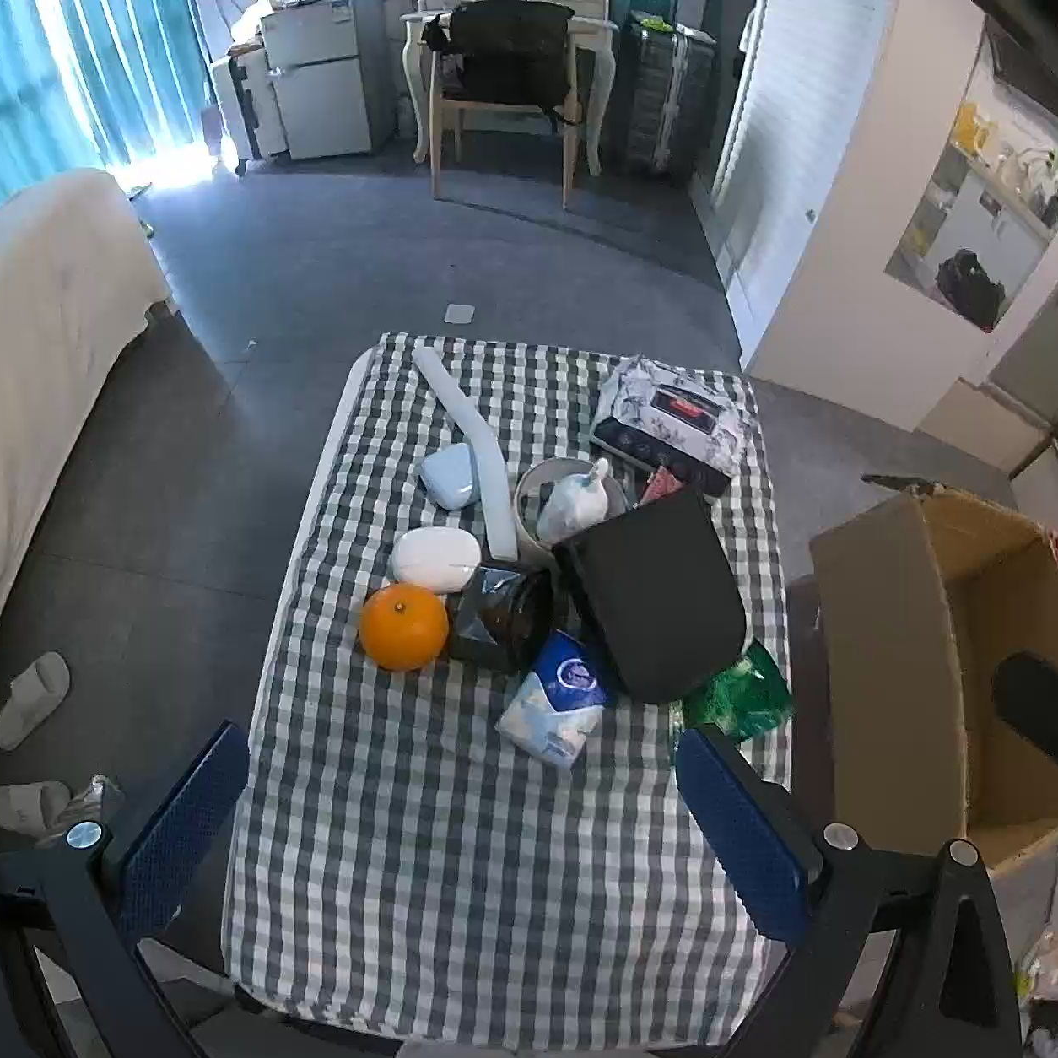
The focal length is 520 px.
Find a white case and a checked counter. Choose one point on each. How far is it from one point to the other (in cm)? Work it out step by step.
White case: at (437, 558), depth: about 34.1 cm
Checked counter: at (482, 887), depth: about 27.6 cm
Gap in the image plane: about 20.2 cm
Depth gap = 34.1 - 27.6 = 6.5 cm
Straight-line distance = sqrt(gap in the image plane^2 + depth gap^2) = sqrt(20.2^2 + 6.5^2) = 21.2 cm
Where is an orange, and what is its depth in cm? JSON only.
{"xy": [403, 625], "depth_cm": 30.6}
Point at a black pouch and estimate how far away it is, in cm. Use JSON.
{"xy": [655, 591], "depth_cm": 29.7}
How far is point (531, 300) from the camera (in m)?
1.20
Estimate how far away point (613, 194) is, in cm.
147.0
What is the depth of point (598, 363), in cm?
42.5
